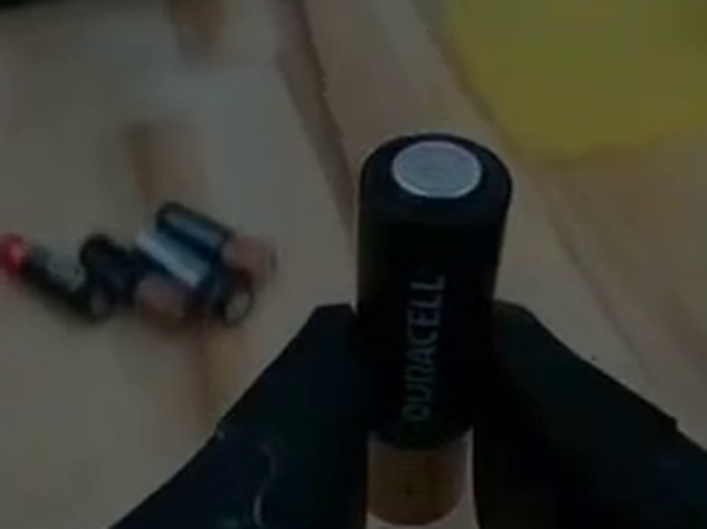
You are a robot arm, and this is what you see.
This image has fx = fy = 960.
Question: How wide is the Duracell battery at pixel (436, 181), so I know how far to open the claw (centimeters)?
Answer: 1.3 cm

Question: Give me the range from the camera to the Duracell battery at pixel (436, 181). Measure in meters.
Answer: 0.085 m

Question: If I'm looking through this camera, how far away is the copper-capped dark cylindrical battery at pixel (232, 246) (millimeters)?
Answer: 326 mm

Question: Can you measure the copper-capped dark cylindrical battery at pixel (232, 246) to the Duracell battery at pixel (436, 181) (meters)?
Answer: 0.246 m

